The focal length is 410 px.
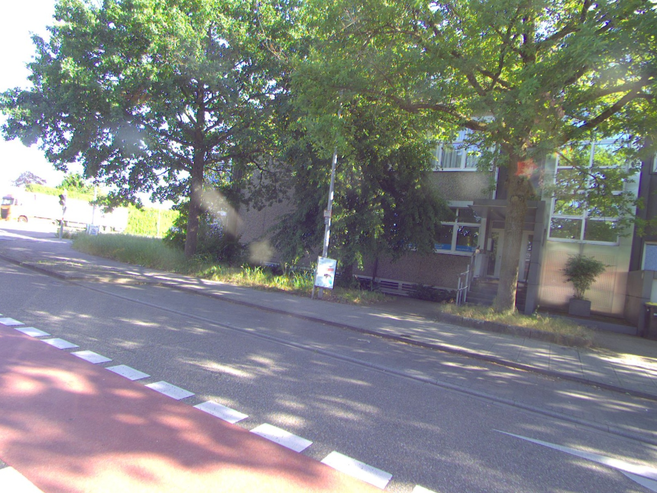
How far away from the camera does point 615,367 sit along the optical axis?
306 inches

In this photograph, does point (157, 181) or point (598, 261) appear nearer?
point (598, 261)

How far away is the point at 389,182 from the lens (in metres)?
17.1

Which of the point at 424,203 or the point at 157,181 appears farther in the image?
the point at 157,181

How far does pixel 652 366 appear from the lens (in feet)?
26.9

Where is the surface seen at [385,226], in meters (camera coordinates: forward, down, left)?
(15.47, -0.73, -2.13)

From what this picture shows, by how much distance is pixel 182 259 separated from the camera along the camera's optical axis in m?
15.8

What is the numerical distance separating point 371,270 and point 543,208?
876cm

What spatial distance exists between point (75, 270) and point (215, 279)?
4.20 metres

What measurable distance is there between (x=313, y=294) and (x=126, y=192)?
1162 centimetres

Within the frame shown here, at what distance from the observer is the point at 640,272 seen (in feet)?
44.7

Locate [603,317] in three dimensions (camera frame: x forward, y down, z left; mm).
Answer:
(15009, 2471, -9839)

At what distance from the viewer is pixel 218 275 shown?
1398 cm

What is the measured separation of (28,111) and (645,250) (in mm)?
22169

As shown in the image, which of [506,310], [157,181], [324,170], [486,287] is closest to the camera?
[506,310]

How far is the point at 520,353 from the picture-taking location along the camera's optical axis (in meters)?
8.04

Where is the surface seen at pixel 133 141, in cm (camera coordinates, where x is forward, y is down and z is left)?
(1392, -353, 683)

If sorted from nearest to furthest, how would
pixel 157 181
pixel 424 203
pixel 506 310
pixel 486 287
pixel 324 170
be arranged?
pixel 506 310 → pixel 324 170 → pixel 424 203 → pixel 486 287 → pixel 157 181

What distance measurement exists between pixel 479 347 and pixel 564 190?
12067mm

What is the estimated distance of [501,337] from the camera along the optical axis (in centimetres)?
941

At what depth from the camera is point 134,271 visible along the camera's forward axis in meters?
13.5

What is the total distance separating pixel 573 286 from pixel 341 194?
408 inches

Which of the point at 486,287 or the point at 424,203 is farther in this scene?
the point at 486,287
